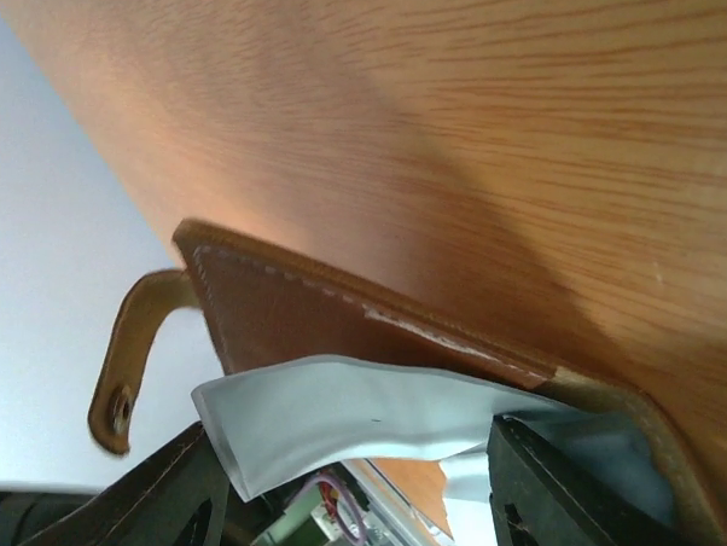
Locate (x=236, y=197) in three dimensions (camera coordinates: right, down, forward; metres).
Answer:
(-0.047, -0.028, 0.175)

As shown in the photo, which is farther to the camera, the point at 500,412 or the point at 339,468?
the point at 339,468

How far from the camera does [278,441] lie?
98mm

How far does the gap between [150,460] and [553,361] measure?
6.5cm

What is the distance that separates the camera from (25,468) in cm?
66.5

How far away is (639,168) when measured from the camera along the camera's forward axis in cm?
4.7

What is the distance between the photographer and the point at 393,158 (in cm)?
8.0

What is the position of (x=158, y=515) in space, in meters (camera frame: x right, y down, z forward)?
(-0.030, 0.035, 0.068)

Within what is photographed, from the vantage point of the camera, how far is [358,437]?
0.103m

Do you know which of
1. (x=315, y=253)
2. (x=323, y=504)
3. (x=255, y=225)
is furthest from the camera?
(x=323, y=504)

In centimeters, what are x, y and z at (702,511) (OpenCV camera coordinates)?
(4.8, 3.4, 6.8)

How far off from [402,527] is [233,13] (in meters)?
0.416

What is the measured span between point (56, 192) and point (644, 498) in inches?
26.91

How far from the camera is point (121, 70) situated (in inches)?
7.71

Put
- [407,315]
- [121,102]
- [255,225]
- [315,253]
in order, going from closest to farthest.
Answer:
[407,315]
[315,253]
[255,225]
[121,102]

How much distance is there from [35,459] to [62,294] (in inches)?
10.03

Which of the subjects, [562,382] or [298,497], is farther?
[298,497]

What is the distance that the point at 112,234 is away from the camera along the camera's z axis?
64.0 cm

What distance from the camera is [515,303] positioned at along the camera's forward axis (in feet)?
0.255

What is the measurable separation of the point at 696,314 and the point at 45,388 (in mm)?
783

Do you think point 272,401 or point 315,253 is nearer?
point 272,401

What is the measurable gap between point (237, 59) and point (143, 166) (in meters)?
0.247

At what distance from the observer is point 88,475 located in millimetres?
725
